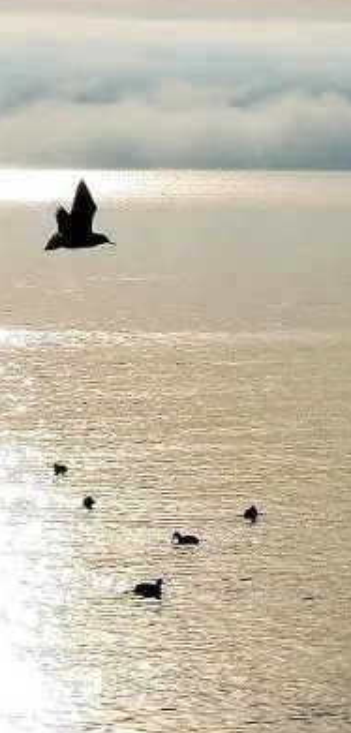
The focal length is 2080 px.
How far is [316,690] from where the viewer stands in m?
65.3

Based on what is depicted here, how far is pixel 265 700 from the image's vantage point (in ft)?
210

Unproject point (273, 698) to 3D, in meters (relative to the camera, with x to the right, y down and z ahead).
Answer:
(3.00, 10.14, 64.34)

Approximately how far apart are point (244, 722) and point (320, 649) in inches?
372

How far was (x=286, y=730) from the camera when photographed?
60.9 m

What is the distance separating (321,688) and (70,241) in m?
26.4

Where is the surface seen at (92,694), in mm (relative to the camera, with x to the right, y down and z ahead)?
(-2567, 10174, 65329)

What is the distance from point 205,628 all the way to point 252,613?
8.64ft

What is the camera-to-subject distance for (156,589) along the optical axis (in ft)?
255

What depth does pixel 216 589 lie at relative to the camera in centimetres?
8016

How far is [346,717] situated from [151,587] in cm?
1680

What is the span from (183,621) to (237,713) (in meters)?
12.7

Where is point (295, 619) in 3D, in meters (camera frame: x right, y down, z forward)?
(4.30, 9.01, 74.84)

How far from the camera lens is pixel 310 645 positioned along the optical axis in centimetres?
7079

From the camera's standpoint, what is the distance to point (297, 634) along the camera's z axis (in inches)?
2843

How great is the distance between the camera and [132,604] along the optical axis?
77.4 m

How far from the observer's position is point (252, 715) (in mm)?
62193
